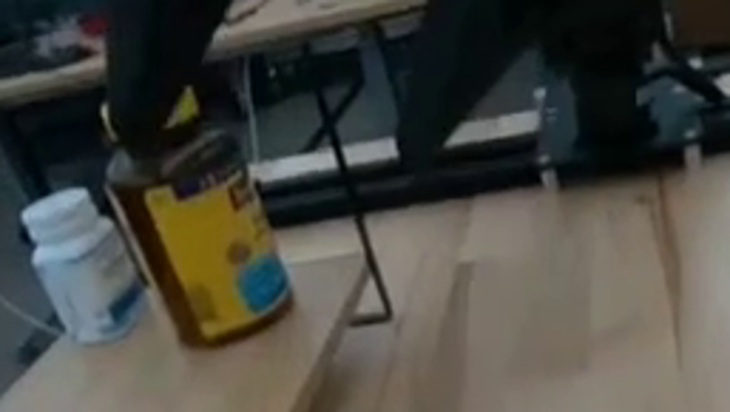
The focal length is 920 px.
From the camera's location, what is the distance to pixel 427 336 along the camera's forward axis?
55.8 centimetres

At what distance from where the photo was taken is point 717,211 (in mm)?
609

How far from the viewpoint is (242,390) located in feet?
1.535

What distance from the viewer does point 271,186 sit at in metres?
0.828

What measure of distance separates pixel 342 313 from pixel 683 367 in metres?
0.190

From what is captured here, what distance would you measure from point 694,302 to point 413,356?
6.57 inches

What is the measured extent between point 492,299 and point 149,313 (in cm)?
21.7

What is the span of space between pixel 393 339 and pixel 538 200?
8.25 inches

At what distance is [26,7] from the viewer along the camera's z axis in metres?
3.557

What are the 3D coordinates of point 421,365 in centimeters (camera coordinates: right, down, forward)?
(3.4, 9.3, 53.0)

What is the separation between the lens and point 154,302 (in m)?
0.606

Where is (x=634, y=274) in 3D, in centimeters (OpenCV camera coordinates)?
(16.8, 4.2, 55.9)

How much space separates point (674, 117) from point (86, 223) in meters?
0.440

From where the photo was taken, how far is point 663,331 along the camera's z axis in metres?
0.491

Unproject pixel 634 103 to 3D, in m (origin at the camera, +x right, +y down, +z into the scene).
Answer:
(0.209, -0.078, 0.709)

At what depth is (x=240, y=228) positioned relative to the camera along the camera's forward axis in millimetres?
510

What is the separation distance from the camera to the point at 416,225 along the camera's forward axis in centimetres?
73.4

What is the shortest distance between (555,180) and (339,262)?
223 mm
